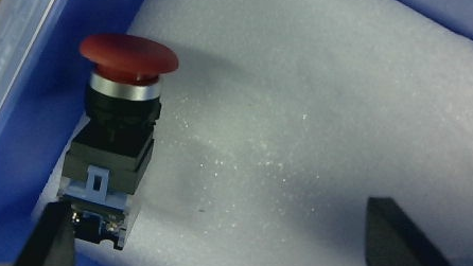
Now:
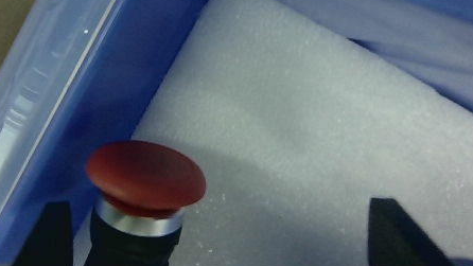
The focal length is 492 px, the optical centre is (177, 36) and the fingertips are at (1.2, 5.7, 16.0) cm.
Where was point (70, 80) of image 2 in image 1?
out of view
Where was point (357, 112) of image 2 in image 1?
[317, 13]
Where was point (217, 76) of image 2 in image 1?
out of view
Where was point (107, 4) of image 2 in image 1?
out of view
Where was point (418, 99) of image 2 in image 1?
[371, 2]
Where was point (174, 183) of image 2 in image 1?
[152, 57]
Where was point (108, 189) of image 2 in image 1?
[97, 60]
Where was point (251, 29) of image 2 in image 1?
out of view
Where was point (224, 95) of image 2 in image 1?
[201, 0]
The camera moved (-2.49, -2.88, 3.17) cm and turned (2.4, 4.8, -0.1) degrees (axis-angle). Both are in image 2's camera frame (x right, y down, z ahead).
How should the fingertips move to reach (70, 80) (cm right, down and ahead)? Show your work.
Match in image 1: out of view, so can't triangulate
Depth by eye ≈ 14.8 cm
Right of the camera = (x - centre x) * depth / focal length = (70 - 177) * 14.8 / 492 = -3.2 cm
Down from the camera = (y - centre y) * depth / focal length = (80 - 36) * 14.8 / 492 = 1.3 cm
Offset = (right, down, depth) - fingertips = (-3.2, 1.3, 14.8) - (1.2, 5.7, 16.0) = (-4.4, -4.4, -1.2) cm
Between the fingers? no
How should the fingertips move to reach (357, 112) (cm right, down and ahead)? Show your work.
Match in image 1: (317, 13)
Lens distortion: small
Without the rotation = (317, 13) rotated by (-2.4, -4.8, 0.1) degrees = (273, 34)
Parallax in x = 273 - 357 = -84 px
Pixels from centre = 273 - 177 = 96 px
Depth = (focal length * move right - pixels from centre * move ahead) / parallax = (492 * (-2.49) - 96 * 3.17) / (-84) = (-1225.08 - 304.32) / (-84) = -1529.4 / (-84) = 18.2 cm
Right of the camera = (x - centre x) * depth / focal length = (357 - 177) * 18.2 / 492 = 6.7 cm
Down from the camera = (y - centre y) * depth / focal length = (112 - 36) * 18.2 / 492 = 2.8 cm
Offset = (right, down, depth) - fingertips = (6.7, 2.8, 18.2) - (1.2, 5.7, 16.0) = (5.5, -2.9, 2.2) cm
Between the fingers? no
